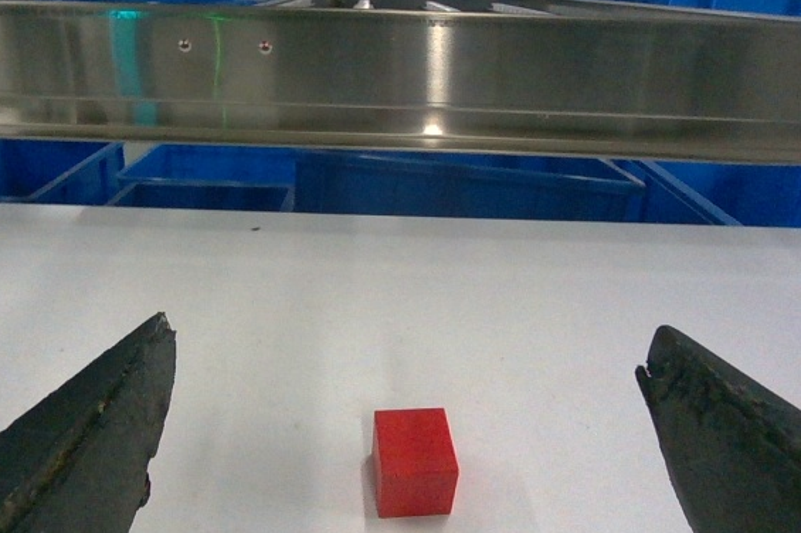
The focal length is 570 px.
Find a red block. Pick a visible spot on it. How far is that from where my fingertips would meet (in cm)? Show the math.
Where the fingertips would meet: at (409, 342), depth ~ 10.1 cm
Red block: at (414, 461), depth ~ 25.2 cm
Ahead = object depth - fingertip depth = 25.2 - 10.1 = 15.1 cm
Right of the fingertips ~ 1.6 cm
Down from the fingertips ~ 8.7 cm
Distance = sqrt(ahead**2 + right**2 + down**2) = sqrt(15.1**2 + 1.6**2 + 8.7**2) = 17.5 cm
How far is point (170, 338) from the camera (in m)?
0.10
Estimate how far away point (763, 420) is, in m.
0.07
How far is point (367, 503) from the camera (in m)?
0.27
